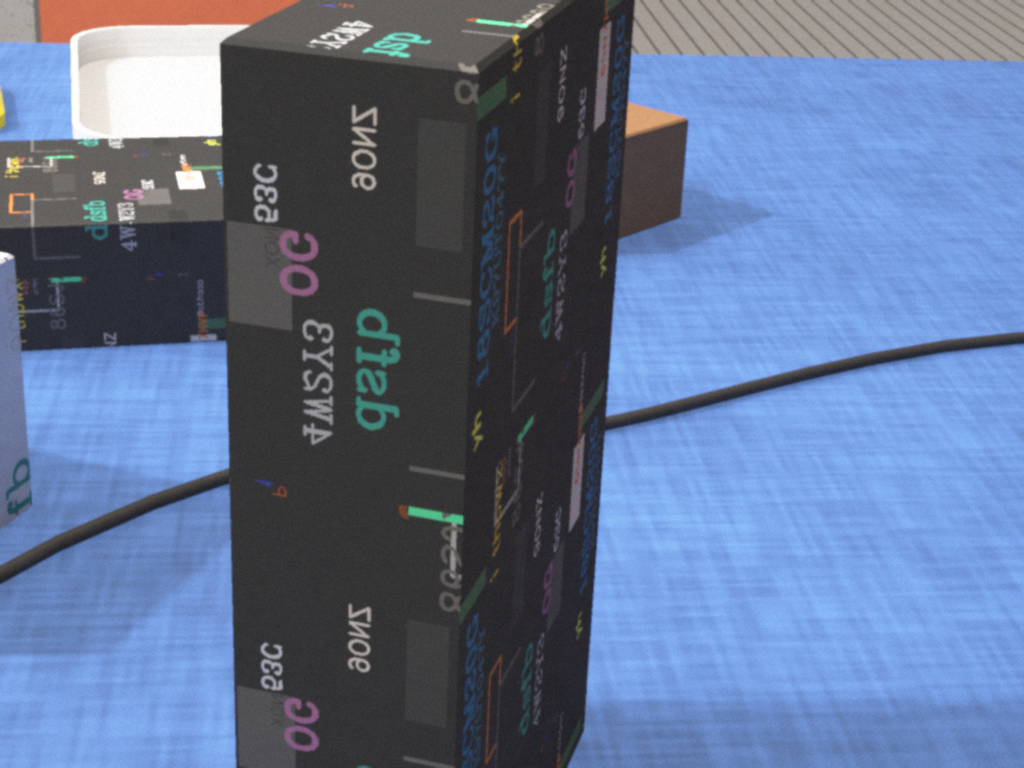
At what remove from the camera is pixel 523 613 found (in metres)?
0.302

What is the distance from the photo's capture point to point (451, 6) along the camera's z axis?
0.261m

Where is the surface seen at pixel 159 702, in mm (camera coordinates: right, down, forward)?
(-74, 67, 379)

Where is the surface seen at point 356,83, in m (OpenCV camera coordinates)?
(-0.020, -0.039, 0.235)

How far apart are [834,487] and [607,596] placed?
88mm

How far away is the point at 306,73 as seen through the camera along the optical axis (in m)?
0.236

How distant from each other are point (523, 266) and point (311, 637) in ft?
0.209

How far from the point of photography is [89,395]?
51.8 cm

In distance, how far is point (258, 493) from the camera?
26.4cm

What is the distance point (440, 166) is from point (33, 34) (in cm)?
160.0

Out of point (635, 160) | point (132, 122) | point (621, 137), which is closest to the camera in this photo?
point (621, 137)

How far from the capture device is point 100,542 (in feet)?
1.444

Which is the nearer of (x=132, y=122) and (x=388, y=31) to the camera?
(x=388, y=31)

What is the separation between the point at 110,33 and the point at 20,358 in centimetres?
45.0

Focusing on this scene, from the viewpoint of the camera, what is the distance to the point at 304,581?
26.7 cm

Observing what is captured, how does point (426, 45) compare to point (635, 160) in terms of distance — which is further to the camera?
point (635, 160)

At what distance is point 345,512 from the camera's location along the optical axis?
10.26 inches

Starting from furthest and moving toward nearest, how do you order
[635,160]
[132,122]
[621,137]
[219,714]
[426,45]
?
[132,122] > [635,160] > [219,714] > [621,137] > [426,45]

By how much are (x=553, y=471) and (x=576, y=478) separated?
0.020 m

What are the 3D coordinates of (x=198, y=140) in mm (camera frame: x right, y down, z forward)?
(-106, -82, 613)

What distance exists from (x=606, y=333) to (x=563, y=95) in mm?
70

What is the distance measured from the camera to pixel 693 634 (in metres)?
0.413
